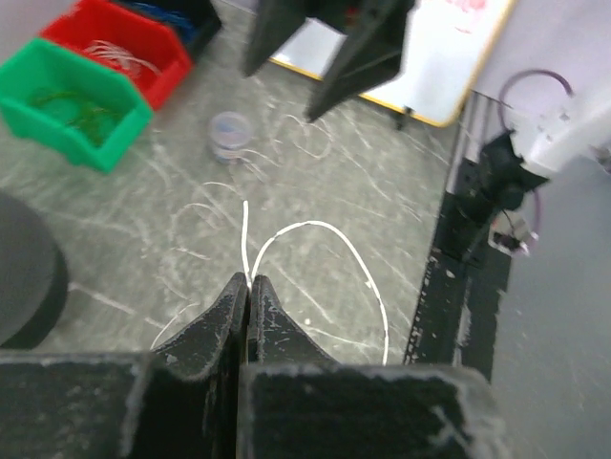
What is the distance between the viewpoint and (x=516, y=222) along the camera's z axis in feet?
2.29

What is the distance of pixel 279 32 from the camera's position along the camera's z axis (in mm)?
322

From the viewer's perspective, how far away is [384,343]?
21.58 inches

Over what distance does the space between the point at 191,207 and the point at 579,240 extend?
634 millimetres

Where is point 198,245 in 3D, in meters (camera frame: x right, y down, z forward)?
(-0.145, 0.021, 0.543)

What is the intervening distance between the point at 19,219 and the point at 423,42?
0.63 meters

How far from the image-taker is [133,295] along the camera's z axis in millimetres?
490

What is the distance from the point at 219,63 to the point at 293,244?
0.36 meters

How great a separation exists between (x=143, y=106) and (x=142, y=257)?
221 mm

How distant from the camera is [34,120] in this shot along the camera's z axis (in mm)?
483

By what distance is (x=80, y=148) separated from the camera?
0.50 meters

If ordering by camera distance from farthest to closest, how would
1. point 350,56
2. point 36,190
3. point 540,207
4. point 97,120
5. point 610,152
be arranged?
point 610,152 → point 540,207 → point 97,120 → point 36,190 → point 350,56

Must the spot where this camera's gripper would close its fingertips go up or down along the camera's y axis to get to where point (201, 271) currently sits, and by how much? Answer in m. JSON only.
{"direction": "down", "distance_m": 0.036}

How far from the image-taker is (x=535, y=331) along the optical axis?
0.61 meters

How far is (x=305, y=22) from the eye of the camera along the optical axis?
339 mm

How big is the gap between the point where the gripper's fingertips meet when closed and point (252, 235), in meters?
0.43

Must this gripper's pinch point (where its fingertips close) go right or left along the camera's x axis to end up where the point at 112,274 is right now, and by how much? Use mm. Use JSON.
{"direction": "left", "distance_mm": 222}

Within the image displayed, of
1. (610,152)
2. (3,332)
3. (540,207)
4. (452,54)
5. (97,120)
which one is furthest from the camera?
(610,152)

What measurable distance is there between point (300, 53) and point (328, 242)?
0.34 metres

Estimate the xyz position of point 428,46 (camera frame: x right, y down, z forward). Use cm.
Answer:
(19.5, -29.3, 67.9)

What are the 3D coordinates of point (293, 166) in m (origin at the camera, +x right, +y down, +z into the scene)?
(-0.020, -0.097, 0.644)

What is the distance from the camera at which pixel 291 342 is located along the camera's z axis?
8.5 centimetres

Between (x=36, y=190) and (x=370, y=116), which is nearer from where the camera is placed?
(x=36, y=190)

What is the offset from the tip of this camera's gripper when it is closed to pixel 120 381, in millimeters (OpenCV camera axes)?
(4, -6, -116)

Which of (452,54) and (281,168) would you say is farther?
(452,54)

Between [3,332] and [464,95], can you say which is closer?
[3,332]

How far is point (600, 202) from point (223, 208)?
66.9 cm
